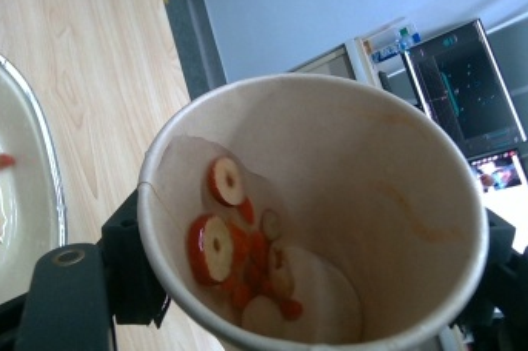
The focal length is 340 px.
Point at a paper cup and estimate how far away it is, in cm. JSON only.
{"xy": [354, 168], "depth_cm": 11.2}
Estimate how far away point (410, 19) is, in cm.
131.1
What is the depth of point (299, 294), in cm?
12.4
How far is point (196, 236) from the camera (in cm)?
9.5
